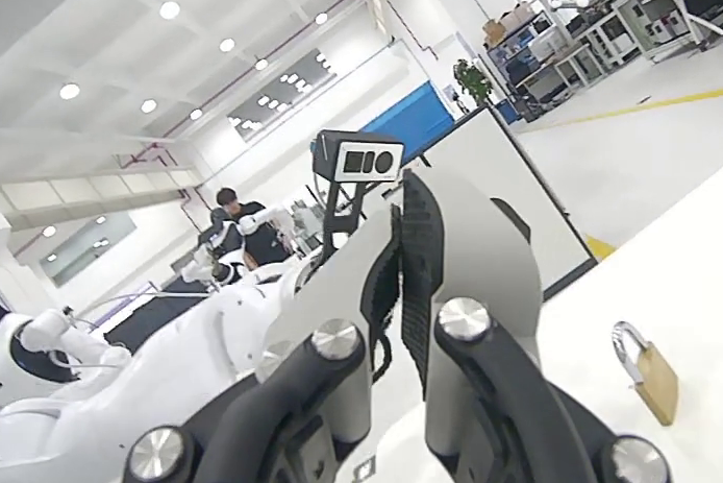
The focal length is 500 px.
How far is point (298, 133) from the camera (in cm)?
599.0
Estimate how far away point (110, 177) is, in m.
5.883
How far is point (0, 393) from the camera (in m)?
1.565
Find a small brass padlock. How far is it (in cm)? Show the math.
Pixel: (648, 373)
Endpoints: (614, 325), (676, 410)
Size in pixels = sqrt((676 - 614)**2 + (410 - 325)**2) = 105 px
True size ~ 6.4 cm
Distance = focal length * true size / size in pixels = 500 * 6.4 / 105 = 30.5 cm
